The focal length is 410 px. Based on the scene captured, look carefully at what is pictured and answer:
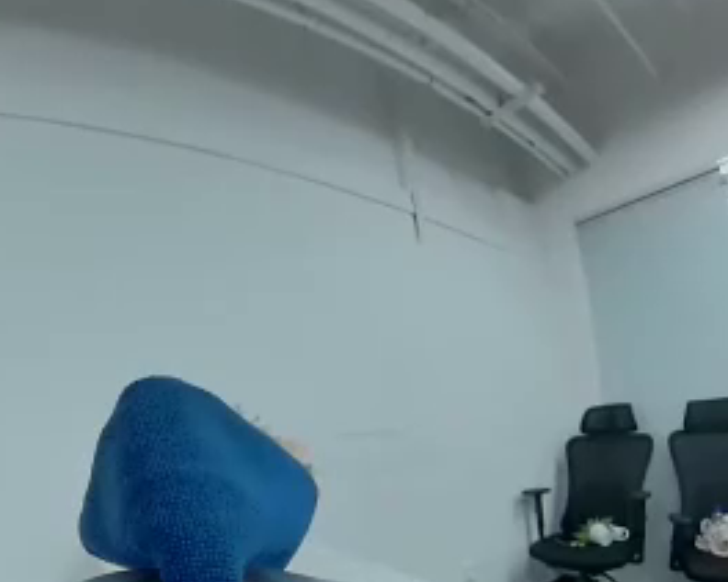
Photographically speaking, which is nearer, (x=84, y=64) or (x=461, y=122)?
(x=84, y=64)

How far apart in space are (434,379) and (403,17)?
1.56 meters

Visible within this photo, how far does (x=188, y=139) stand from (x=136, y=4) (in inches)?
29.99

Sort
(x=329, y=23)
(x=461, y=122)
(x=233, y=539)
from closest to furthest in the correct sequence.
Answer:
(x=233, y=539)
(x=329, y=23)
(x=461, y=122)

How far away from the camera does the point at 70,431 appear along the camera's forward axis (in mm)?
893

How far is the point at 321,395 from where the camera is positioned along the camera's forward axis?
1.51 meters

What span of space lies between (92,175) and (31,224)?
0.27 metres

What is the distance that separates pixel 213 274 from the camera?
1.35m

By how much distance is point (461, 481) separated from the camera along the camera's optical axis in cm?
191.2

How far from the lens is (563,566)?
74.60 inches

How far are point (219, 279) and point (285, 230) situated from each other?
371 mm

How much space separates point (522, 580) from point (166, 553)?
2752 millimetres

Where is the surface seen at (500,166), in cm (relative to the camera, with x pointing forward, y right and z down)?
(296.7, 94.7, -84.4)

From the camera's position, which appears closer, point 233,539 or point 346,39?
point 233,539

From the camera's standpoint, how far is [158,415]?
0.318ft

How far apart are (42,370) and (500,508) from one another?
2.20 metres

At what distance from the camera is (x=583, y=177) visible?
281.2cm

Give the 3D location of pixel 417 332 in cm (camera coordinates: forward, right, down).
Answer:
(194.5, 24.5, 18.3)

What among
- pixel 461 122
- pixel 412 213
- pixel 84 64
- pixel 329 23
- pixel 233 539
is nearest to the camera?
pixel 233 539

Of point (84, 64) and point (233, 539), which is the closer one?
point (233, 539)

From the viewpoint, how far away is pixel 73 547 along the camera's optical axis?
796 mm

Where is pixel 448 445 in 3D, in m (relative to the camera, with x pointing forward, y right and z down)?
(1.901, 0.411, 0.692)

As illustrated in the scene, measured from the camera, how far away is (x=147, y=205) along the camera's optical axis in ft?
4.13
